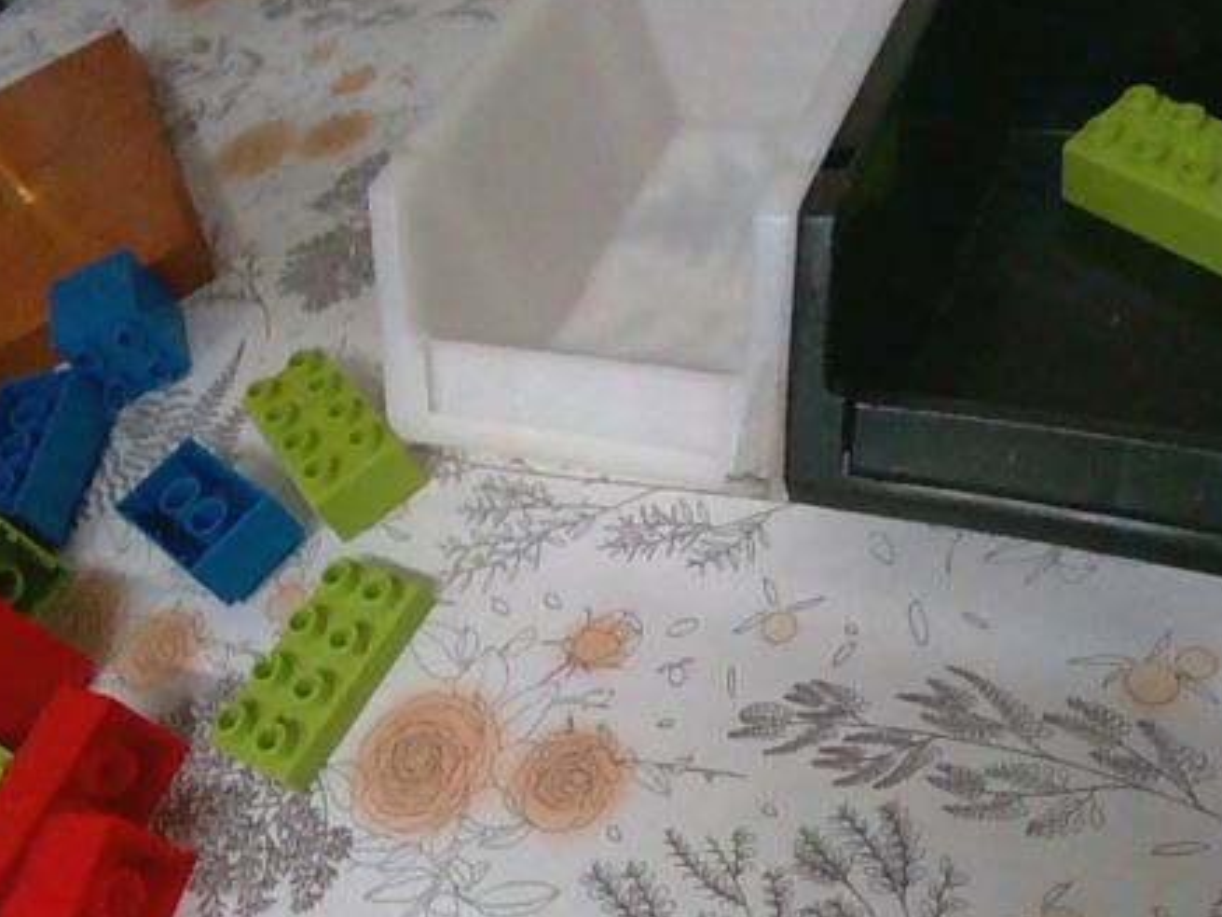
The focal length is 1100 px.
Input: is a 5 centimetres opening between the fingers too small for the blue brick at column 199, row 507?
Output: No.
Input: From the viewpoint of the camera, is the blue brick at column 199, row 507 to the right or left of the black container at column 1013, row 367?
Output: Left.
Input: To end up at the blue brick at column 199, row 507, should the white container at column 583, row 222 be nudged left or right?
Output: Left.
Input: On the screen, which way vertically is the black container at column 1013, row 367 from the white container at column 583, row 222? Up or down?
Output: Down.
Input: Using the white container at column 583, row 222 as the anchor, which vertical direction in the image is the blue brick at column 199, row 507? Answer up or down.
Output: Down.
